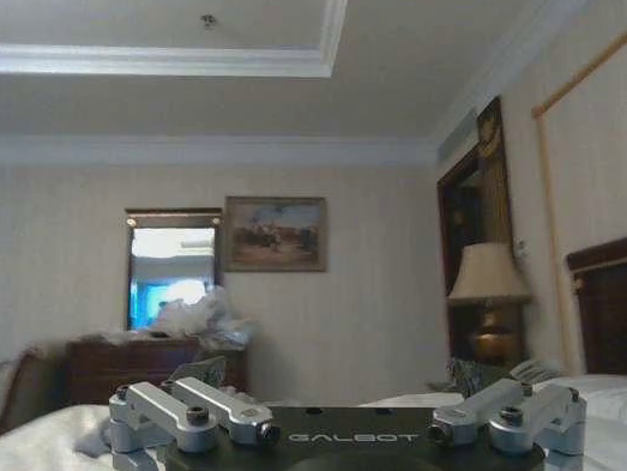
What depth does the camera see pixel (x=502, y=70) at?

The image puts pixel (x=502, y=70) at a depth of 2.87 metres.

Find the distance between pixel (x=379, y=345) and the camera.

Pixel (x=379, y=345) lies at roughly 3.72 metres from the camera.

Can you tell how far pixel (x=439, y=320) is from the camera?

The depth of pixel (x=439, y=320) is 3.80 metres.

